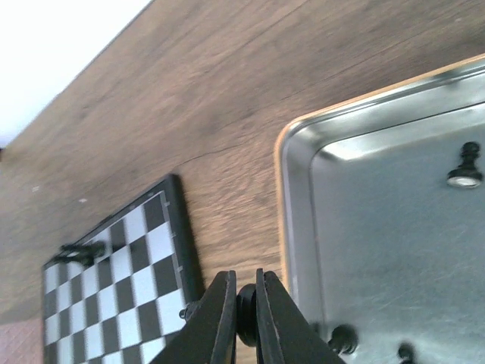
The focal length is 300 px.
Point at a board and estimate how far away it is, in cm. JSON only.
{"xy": [111, 311], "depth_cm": 30.6}
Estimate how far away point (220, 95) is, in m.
0.294
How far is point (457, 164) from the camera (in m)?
0.166
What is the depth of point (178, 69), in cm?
34.3
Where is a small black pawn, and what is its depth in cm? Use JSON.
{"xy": [464, 177], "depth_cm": 15.4}
